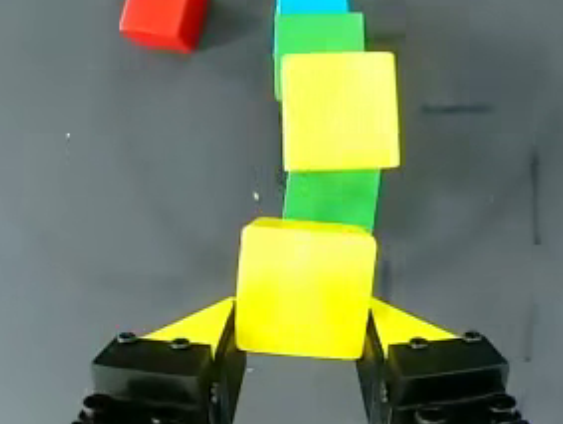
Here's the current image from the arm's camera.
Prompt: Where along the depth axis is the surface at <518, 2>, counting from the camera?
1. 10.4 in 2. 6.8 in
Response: 2. 6.8 in

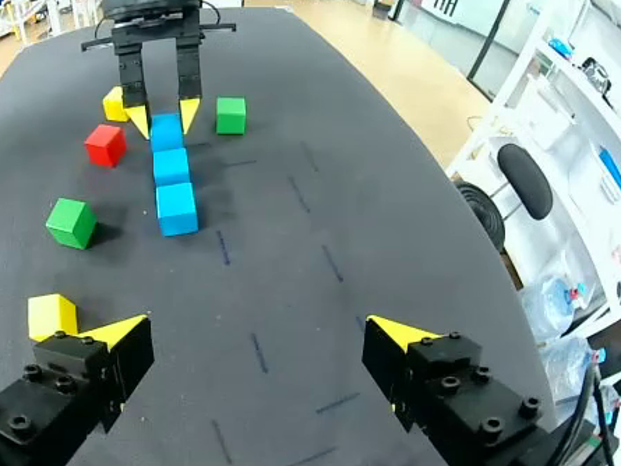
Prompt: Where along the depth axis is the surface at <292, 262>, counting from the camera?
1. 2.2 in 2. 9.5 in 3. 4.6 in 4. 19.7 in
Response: 2. 9.5 in

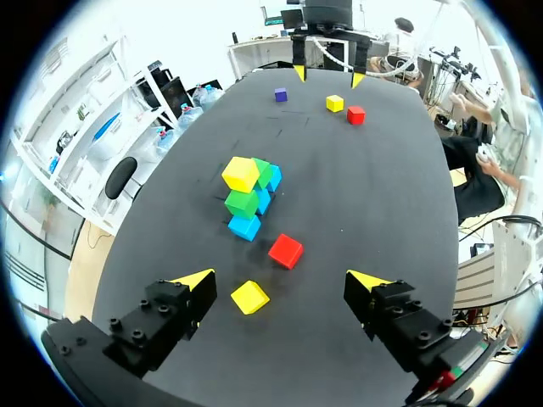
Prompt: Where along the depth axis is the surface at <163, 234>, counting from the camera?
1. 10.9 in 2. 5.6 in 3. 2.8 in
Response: 1. 10.9 in

